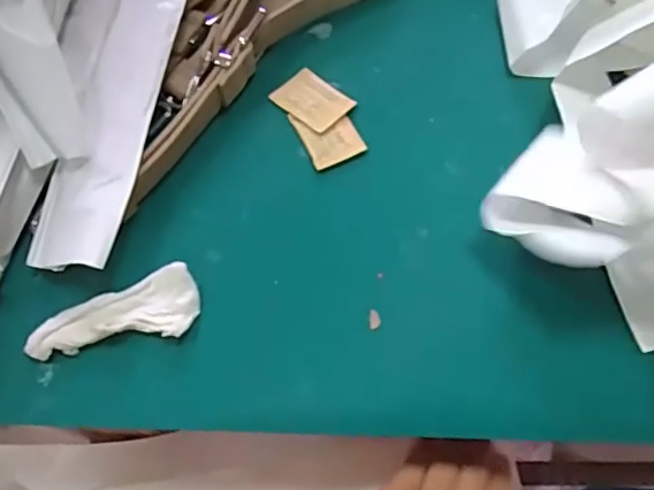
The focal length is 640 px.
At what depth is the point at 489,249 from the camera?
0.383 m

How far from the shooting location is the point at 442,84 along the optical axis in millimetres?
433

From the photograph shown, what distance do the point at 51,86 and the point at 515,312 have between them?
0.298 metres

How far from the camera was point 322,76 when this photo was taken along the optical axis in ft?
1.432

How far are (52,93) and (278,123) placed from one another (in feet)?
0.444

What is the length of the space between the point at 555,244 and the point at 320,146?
15.7cm

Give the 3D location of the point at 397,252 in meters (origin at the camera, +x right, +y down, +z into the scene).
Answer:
(0.042, 0.004, 0.383)

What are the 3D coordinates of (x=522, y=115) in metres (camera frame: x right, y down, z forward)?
(0.127, -0.084, 0.417)

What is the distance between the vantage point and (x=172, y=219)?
0.390 m

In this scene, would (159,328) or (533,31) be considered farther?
(533,31)

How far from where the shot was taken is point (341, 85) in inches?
17.06

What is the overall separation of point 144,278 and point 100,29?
17.2 centimetres

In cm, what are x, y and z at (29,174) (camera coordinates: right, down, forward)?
(-17.6, -4.2, 37.9)

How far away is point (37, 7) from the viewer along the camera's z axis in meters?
0.369

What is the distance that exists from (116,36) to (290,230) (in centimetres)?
16.8

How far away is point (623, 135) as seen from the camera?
0.345 m

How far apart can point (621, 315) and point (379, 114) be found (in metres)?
0.191

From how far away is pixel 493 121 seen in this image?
417 millimetres

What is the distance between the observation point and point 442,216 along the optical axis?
1.274 feet

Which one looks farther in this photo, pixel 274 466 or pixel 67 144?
pixel 274 466

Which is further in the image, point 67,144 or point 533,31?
point 533,31
